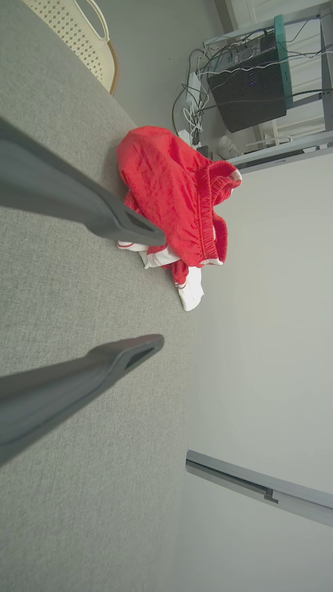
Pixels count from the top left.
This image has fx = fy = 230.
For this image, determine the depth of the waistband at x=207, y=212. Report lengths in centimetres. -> Approx. 27.8 cm.
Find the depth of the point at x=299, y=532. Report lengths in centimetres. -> Approx. 51.8 cm.
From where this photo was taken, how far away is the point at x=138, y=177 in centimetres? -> Approx. 24.6 cm.
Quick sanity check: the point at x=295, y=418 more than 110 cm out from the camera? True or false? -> False.
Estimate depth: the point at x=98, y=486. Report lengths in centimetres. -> Approx. 24.1 cm.
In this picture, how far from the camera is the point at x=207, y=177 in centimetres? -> Approx. 28.3 cm.
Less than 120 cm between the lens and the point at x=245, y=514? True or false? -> True.
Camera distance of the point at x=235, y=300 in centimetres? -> Approx. 76.2 cm.
